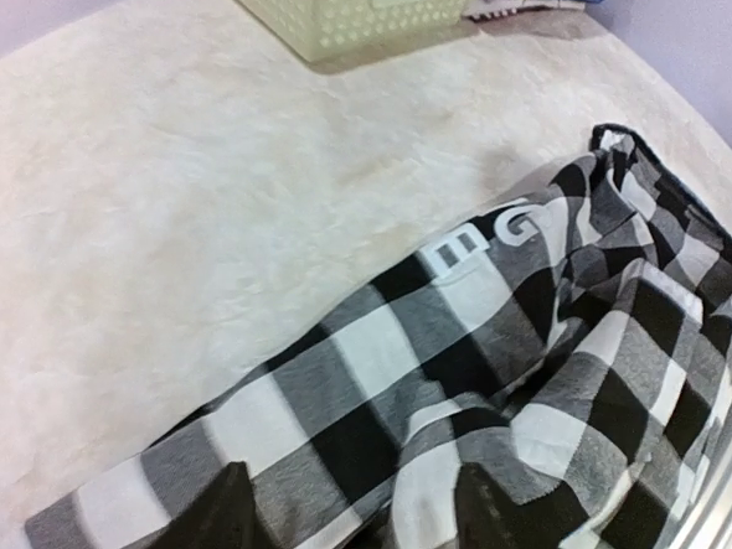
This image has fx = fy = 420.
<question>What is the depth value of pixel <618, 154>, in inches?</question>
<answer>~11.9 inches.</answer>
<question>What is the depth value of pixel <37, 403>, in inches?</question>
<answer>~7.3 inches.</answer>
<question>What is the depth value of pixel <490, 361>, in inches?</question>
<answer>~8.9 inches.</answer>
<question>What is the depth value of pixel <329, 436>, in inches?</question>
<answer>~7.5 inches.</answer>
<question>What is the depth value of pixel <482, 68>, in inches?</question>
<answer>~14.5 inches.</answer>
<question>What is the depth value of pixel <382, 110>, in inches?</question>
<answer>~12.5 inches.</answer>
